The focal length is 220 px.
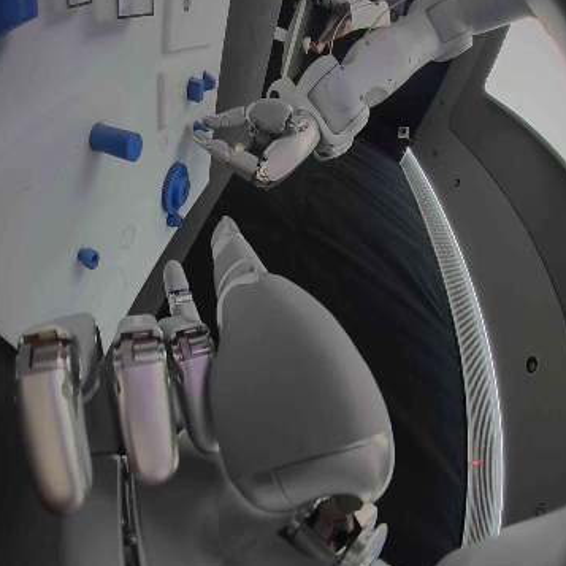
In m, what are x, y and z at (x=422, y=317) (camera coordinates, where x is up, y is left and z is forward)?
(-0.159, -0.870, 1.188)

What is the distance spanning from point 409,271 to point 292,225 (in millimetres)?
899

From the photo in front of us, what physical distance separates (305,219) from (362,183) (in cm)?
97.6

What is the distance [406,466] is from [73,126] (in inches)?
45.35

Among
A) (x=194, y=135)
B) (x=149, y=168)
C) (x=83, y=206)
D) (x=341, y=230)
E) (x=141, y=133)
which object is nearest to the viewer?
(x=83, y=206)

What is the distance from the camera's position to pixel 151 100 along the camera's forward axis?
0.151m

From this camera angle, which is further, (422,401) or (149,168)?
(422,401)

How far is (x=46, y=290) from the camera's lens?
0.086 m

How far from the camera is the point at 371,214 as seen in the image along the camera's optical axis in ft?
5.079

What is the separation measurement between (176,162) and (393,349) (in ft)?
3.492

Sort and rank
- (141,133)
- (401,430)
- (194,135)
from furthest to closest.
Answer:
(401,430) → (194,135) → (141,133)

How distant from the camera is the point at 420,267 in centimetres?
149.8

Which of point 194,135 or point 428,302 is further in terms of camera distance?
point 428,302

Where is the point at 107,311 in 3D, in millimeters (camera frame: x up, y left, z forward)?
(-24, 191, 179)

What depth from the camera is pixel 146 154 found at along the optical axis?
17.5 cm

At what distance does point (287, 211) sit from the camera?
3.709 feet

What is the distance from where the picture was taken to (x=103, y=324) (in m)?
0.177

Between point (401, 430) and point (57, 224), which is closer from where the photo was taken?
point (57, 224)

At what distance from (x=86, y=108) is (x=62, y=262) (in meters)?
0.090

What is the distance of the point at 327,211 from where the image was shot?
50.96 inches

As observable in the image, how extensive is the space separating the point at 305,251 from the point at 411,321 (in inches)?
27.63

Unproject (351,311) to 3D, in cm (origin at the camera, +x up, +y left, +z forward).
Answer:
(-10.1, -31.5, 96.5)

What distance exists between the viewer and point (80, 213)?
10.5 cm
